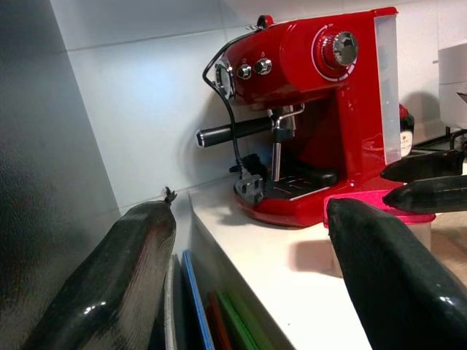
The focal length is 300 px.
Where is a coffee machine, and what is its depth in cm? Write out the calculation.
Location: (319, 76)
Edges: (295, 21), (300, 226)
Size in the image = √((300 - 295)² + (226 - 21)²) = 205 px
Real size ≈ 27.9 cm
Distance from the camera = focal length · real size / size in the image = 300 · 27.9 / 205 = 40.8 cm
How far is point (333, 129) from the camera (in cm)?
45.9
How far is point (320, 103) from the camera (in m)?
0.467
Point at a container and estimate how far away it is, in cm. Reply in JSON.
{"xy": [419, 222], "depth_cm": 25.8}
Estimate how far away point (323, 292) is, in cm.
29.0
